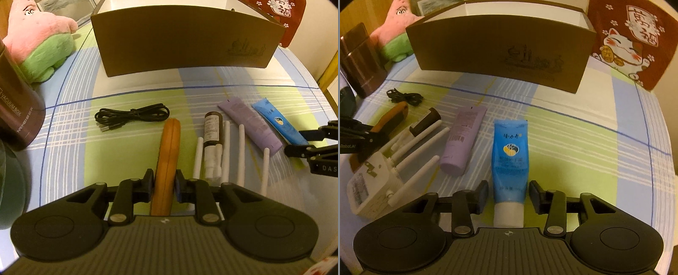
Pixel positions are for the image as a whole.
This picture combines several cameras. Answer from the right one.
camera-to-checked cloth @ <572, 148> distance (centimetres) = 19.4
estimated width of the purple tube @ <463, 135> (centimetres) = 3.3
